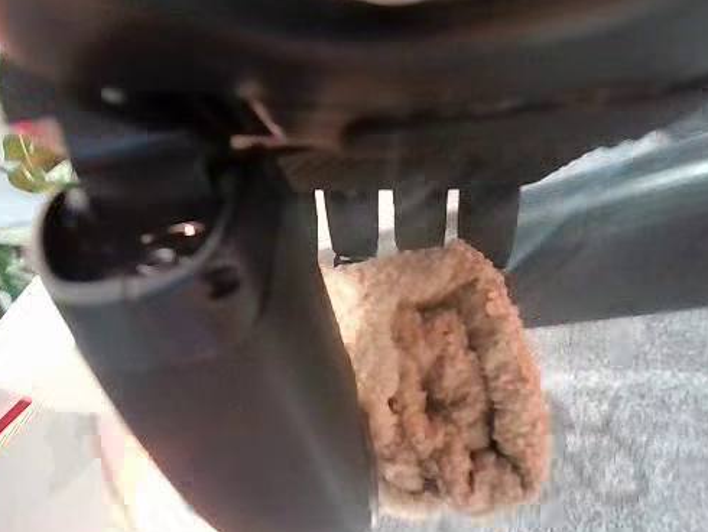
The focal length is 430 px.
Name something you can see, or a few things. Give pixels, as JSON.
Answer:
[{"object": "cloth", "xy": [455, 380]}]

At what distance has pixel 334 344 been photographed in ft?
0.23

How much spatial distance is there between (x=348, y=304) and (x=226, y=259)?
4.1 centimetres

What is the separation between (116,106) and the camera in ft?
0.17

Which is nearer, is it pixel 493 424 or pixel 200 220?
pixel 200 220

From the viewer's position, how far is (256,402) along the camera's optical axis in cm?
6.1

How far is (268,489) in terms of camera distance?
0.227ft

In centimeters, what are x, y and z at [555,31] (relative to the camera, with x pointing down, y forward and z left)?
(-2.3, 4.5, -2.0)

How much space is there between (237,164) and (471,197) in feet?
0.19

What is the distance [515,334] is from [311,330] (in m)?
0.05

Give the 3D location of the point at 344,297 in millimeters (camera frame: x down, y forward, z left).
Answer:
(7, 91, 2)

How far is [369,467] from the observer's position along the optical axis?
0.08 meters

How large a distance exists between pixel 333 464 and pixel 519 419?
3.9cm

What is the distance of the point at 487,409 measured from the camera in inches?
3.38

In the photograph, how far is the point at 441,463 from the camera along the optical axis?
0.08m

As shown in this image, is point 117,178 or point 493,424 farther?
point 493,424

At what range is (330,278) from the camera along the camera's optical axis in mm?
93
